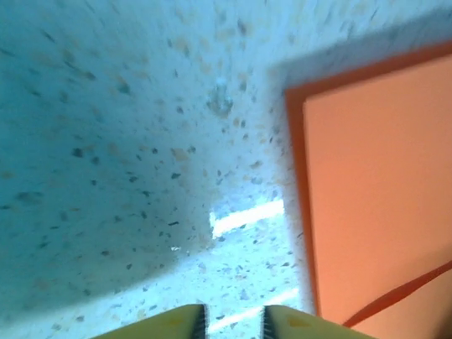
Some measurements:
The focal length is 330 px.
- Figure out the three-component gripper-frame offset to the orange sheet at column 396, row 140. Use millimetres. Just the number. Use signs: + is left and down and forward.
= -61, -37, 53
